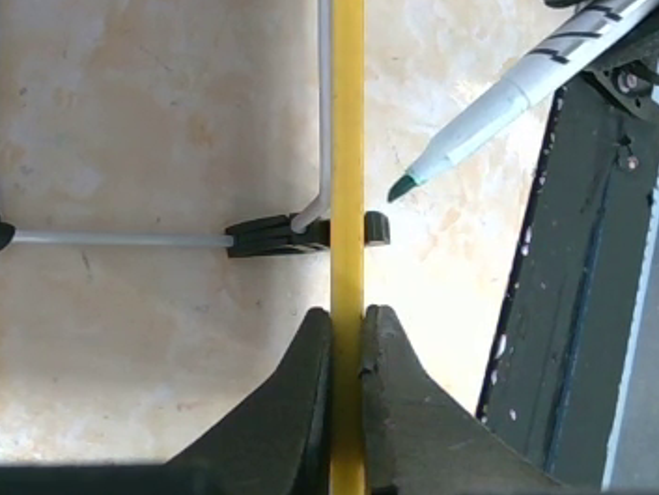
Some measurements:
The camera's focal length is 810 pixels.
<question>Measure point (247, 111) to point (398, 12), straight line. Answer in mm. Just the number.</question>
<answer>113</answer>
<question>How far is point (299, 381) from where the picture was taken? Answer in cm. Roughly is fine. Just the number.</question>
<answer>11</answer>
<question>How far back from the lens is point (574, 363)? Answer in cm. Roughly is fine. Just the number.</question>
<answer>49</answer>
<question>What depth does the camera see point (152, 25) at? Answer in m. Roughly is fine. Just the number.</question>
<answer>0.32</answer>
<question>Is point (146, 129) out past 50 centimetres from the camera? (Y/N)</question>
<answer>N.</answer>
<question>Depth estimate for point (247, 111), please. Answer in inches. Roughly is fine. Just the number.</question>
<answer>14</answer>
